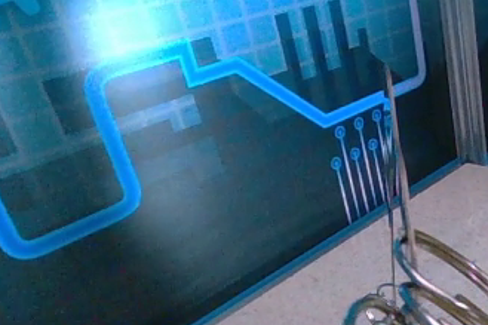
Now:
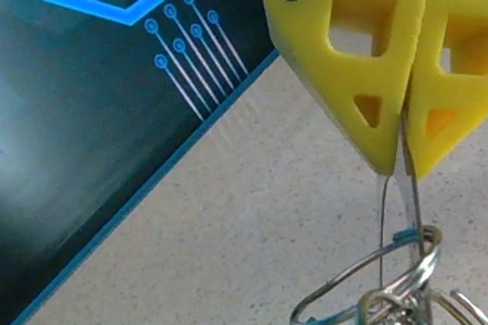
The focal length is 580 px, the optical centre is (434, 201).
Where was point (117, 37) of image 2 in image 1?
[311, 135]
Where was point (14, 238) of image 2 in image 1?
[169, 284]
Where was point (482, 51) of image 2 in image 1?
moved
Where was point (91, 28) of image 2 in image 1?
[294, 124]
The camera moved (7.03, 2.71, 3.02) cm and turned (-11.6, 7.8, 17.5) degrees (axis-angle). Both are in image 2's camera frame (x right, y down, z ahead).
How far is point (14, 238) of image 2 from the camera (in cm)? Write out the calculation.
Match in image 1: (169, 284)
Lens distortion: too large to triangulate
Estimated depth: about 58.3 cm
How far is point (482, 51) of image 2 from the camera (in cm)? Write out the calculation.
Match in image 1: it moved, so can't triangulate
Estimated depth: about 10.6 cm
